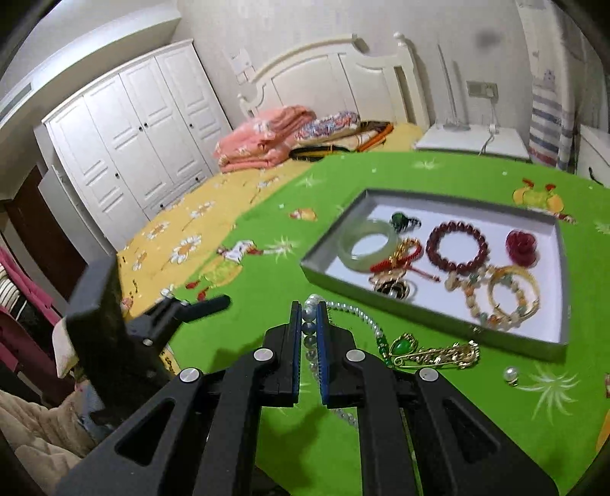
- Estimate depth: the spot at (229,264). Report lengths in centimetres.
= 39.4
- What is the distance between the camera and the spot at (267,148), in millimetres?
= 1329
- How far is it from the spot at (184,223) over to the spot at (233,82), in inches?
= 61.0
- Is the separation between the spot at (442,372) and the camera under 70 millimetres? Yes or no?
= no
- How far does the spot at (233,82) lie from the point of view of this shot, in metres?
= 1.744
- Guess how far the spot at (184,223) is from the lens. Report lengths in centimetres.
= 120.3
